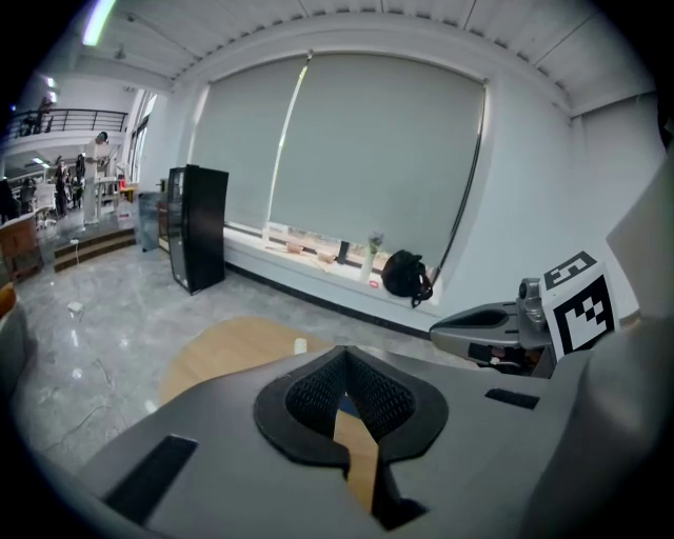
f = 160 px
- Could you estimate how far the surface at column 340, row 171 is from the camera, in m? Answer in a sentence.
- That's 1.24 m.
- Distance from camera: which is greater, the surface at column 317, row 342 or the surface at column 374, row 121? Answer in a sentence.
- The surface at column 374, row 121 is the more distant one.
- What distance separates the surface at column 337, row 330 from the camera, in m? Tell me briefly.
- About 1.26 m from the camera.
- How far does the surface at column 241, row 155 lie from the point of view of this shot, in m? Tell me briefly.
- Close to 1.38 m.
